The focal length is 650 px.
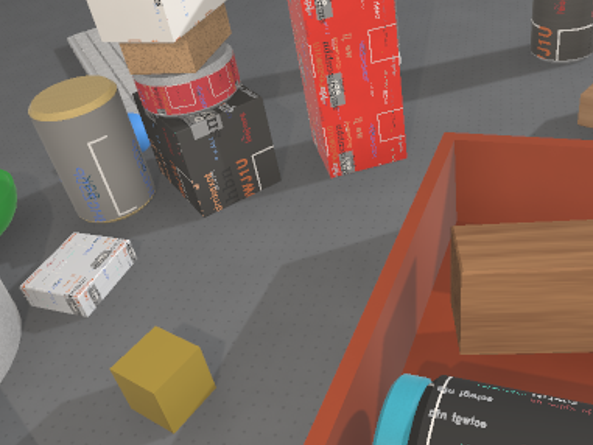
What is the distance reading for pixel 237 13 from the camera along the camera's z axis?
96.7cm

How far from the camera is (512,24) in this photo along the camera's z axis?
0.769 m

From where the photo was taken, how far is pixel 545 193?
0.449 m

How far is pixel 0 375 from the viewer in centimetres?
44.9

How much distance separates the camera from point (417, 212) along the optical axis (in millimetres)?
394

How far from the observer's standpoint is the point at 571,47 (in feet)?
2.149

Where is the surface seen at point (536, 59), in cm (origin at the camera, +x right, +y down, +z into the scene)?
(25.5, -17.2, 68.7)

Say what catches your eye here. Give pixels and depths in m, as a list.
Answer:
- box (78,274): 0.495 m
- block (587,287): 0.330 m

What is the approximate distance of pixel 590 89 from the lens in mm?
557

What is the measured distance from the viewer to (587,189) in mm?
434
